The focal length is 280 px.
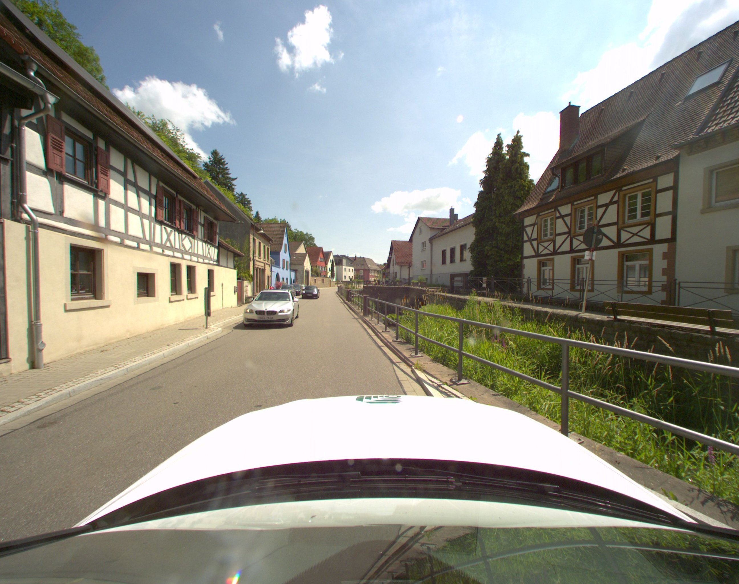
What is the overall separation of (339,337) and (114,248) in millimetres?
6285

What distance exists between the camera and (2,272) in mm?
1776

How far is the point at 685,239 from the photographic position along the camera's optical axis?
1046 cm

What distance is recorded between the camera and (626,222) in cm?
1250

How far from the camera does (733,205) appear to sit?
925 cm

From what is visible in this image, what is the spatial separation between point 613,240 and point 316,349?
14.4 meters

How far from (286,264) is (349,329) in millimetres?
42390

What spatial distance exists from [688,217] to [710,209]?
2.03 feet

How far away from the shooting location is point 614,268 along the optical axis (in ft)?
42.3

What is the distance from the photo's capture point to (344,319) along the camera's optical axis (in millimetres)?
13397

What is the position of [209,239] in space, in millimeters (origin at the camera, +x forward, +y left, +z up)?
(14976, 8913, 2695)

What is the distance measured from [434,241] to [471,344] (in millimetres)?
32851

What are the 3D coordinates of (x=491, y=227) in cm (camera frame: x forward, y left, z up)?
(2239, -945, 501)

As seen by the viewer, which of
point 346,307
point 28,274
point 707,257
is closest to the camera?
point 28,274

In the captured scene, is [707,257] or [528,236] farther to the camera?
[528,236]

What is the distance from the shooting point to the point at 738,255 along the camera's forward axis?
9.43 metres

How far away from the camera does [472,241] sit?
2549 centimetres

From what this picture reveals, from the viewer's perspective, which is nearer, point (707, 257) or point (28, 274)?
point (28, 274)

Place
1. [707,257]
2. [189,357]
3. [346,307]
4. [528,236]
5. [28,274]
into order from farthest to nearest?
[346,307]
[528,236]
[707,257]
[189,357]
[28,274]

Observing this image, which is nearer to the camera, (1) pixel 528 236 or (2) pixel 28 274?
(2) pixel 28 274

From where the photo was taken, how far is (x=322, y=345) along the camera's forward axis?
737 centimetres

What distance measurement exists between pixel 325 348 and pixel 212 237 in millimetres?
11867

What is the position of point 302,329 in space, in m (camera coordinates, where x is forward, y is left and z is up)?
(10.21, 2.67, -1.44)
